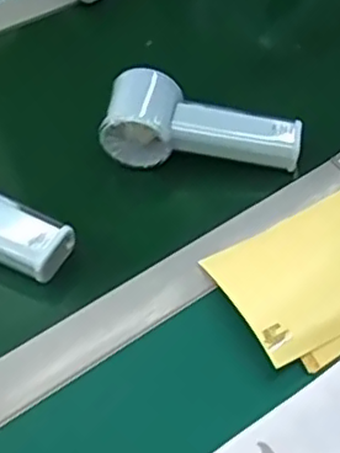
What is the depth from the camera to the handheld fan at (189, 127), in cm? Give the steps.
Opposite edges: (108, 107), (296, 170)
Real span parallel to the image plane ≈ 15.3 cm
Apparent span = sqrt((296 - 108)^2 + (170 - 107)^2) = 198 px
Focal length ≈ 690 px
Depth = focal length * real span / apparent span = 690 * 15.3 / 198 = 53.3 cm
